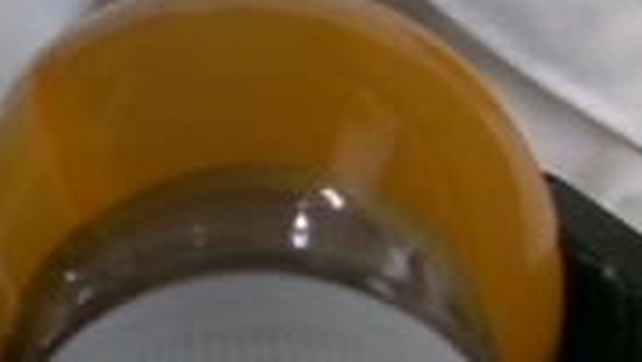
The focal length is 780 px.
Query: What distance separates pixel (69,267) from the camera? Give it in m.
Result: 0.065 m
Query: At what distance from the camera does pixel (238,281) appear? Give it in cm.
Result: 6.1 cm
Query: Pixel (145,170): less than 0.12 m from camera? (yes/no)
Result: Yes
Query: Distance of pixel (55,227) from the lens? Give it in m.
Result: 0.067 m
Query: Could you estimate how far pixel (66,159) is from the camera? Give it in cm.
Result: 6.8 cm
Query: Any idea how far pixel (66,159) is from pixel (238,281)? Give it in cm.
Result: 2.0 cm
